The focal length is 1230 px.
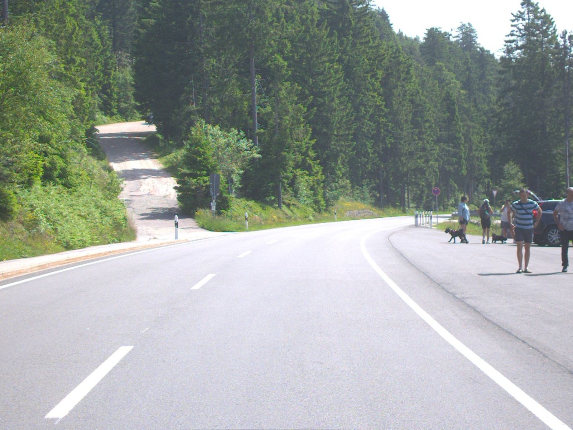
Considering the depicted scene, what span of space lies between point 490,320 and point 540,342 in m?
2.36

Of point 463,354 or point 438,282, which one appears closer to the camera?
point 463,354

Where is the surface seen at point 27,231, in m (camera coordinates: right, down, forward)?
(-8.25, 0.52, 38.88)

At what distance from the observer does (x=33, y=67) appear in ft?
128

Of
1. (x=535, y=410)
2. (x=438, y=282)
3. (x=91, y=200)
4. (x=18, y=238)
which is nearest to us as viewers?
(x=535, y=410)

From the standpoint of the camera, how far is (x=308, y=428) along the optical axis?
817cm

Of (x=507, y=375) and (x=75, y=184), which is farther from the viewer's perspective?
(x=75, y=184)

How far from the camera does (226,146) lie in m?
79.2

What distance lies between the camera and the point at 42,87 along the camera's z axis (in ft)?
127

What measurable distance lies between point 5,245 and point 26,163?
25.1ft

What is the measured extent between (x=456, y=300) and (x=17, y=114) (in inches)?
892

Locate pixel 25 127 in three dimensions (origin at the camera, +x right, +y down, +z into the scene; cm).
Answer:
(-815, -272, 3823)

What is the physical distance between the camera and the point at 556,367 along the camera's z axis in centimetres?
1121

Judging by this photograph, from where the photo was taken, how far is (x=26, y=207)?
39312mm

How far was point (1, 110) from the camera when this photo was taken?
37.9 m

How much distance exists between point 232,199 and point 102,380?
6780 cm

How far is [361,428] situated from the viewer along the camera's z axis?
27.0ft

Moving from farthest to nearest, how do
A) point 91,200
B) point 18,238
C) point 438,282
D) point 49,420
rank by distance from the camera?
point 91,200 > point 18,238 > point 438,282 > point 49,420

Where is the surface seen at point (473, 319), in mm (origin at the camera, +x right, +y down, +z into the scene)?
(2364, 1314, 15517)

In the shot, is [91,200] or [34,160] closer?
[34,160]

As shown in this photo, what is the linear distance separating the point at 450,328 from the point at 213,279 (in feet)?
28.4

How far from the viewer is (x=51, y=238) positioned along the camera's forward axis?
3922 centimetres

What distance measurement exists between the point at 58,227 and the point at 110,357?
29587 mm
